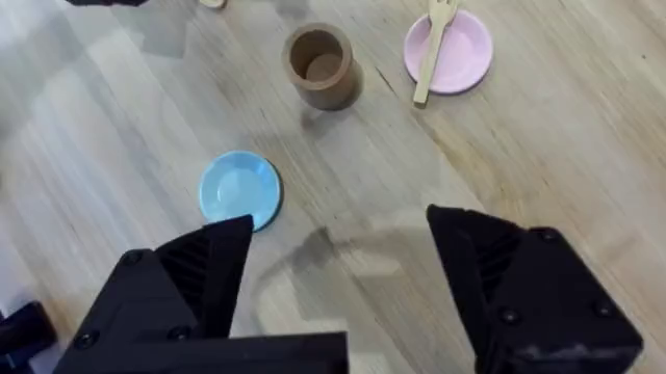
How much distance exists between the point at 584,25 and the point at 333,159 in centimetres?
25.8

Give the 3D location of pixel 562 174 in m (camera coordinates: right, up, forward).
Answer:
(0.198, 0.007, 0.335)

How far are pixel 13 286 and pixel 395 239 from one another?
0.387 meters

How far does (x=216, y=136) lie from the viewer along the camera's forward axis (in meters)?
0.375

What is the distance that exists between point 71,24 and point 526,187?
19.19 inches

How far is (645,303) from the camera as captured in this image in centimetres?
31.9

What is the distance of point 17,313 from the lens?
1.203 ft

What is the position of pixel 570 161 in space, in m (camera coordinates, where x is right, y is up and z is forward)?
(0.206, 0.018, 0.335)

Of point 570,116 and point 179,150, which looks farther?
point 179,150

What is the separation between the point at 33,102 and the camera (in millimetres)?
401

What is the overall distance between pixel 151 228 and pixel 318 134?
0.189m

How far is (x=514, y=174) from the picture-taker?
340 mm

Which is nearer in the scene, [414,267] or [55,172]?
[414,267]

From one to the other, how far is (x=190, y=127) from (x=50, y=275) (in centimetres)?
20.6

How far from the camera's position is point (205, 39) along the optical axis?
385 mm

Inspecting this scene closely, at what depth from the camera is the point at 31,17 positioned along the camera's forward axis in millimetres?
410

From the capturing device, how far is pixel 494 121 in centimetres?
34.6

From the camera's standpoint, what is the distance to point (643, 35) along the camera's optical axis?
33.7 centimetres

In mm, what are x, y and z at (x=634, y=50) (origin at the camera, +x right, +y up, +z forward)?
(263, 117, 337)

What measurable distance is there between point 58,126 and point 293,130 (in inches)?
9.83

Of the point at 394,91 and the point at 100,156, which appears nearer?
the point at 394,91
